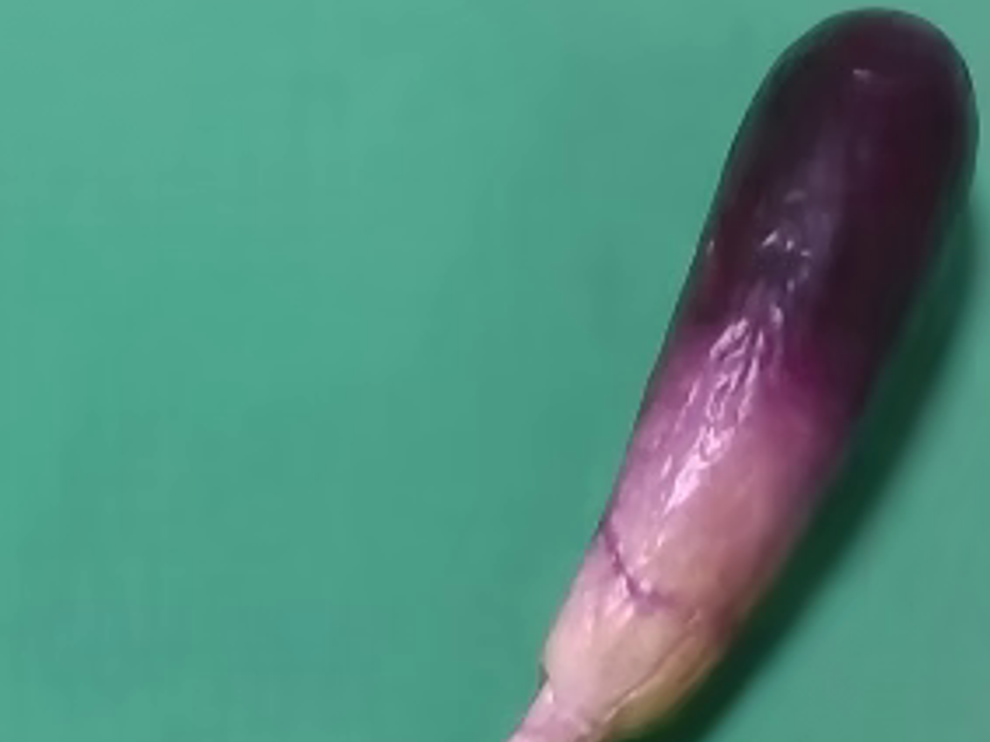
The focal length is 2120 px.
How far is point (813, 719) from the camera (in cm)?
36.3
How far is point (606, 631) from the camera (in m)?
0.346
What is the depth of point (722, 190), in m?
0.386
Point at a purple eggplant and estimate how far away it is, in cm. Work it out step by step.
Pixel: (760, 379)
Opposite edges: (646, 390), (841, 470)
Size in pixels = √((841 - 646)² + (470 - 390)²) = 211 px
Physical size ≈ 3.4 cm
Distance from the camera = focal length · physical size / size in pixels = 2120 · 3.4 / 211 = 34.2 cm
